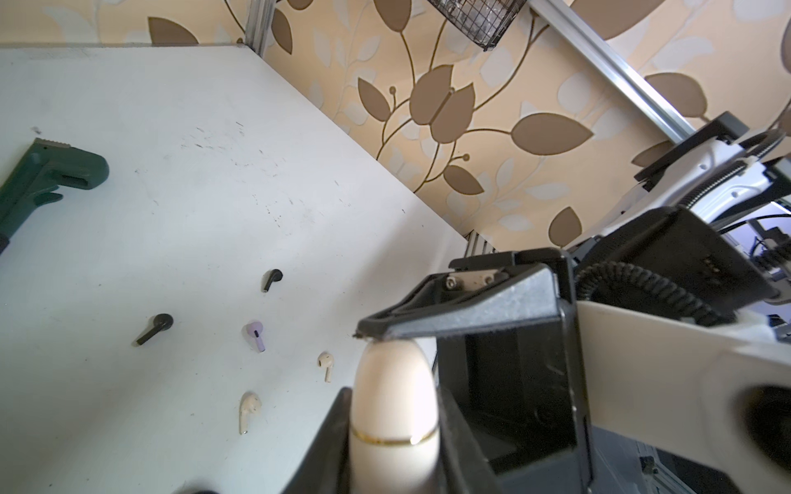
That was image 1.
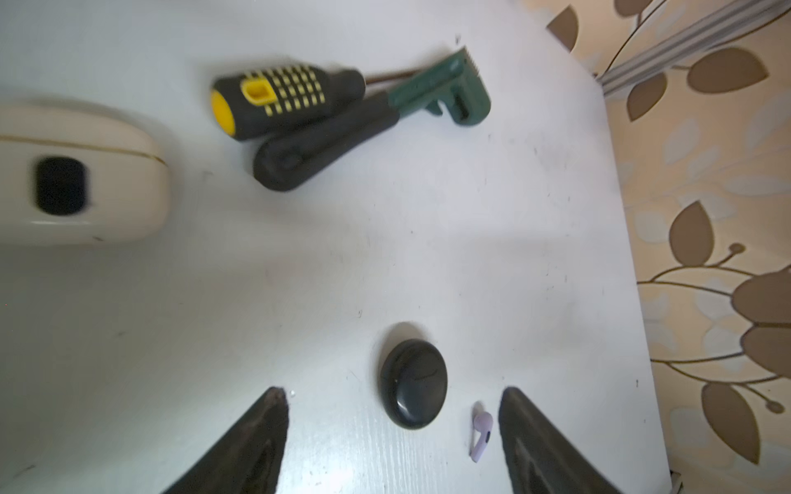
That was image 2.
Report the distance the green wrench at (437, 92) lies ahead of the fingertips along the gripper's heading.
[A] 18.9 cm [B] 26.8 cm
A
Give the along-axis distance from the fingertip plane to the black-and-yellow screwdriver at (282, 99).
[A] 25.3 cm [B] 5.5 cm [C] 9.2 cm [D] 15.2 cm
C
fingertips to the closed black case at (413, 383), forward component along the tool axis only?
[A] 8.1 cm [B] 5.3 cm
B
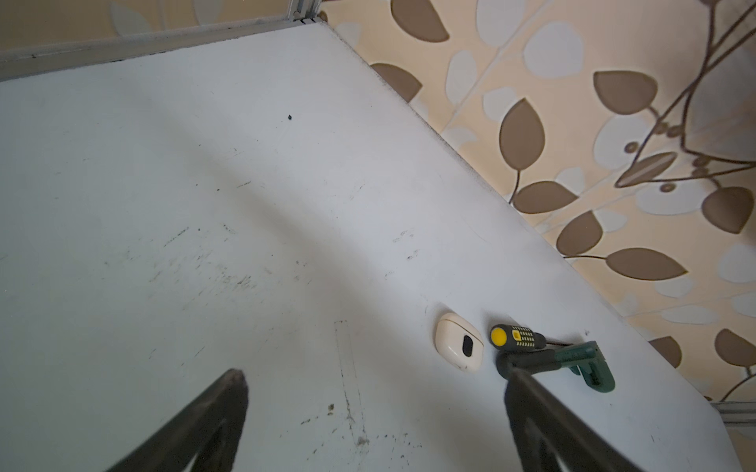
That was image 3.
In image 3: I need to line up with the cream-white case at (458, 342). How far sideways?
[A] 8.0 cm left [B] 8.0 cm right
B
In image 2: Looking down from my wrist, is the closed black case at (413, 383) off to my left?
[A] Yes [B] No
B
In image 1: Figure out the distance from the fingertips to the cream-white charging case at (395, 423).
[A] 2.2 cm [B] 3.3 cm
B
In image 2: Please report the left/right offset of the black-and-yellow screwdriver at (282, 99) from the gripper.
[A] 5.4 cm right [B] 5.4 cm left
B
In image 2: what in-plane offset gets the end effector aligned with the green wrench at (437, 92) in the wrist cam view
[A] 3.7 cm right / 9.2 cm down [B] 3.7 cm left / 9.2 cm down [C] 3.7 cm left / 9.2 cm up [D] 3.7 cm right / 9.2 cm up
D
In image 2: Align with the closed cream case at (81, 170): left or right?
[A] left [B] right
A
